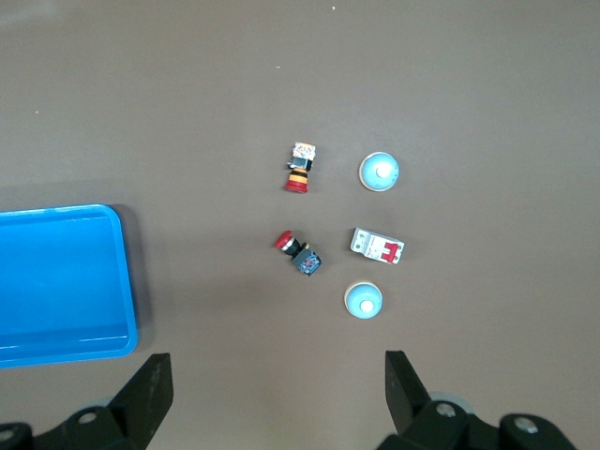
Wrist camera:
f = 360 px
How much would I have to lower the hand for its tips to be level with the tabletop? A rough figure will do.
46 cm
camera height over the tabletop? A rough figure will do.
62 cm
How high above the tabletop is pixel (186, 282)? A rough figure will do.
0 cm
